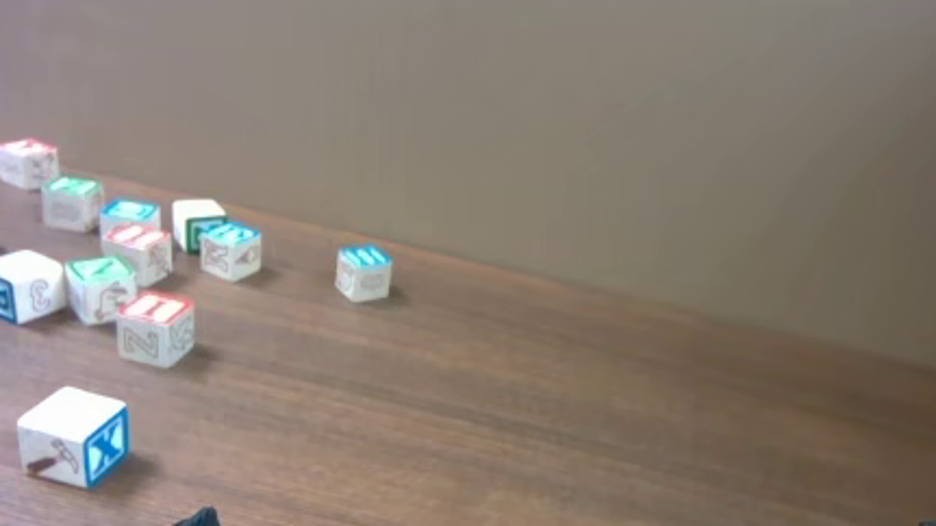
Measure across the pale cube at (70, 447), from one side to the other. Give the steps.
True span ~ 3.9 cm
Opposite edges: (63, 480), (83, 391)
Span in the image = sqrt((83 - 63)**2 + (480 - 391)**2) = 91 px
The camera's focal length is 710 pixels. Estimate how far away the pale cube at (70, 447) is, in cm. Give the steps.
Distance from the camera = focal length * true span / span in the image = 710 * 3.9 / 91 = 30.4 cm
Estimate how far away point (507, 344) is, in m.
0.516
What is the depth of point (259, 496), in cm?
33.1
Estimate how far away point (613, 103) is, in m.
0.580
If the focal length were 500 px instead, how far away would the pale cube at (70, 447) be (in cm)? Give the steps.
Distance from the camera = focal length * true span / span in the image = 500 * 3.9 / 91 = 21.4 cm
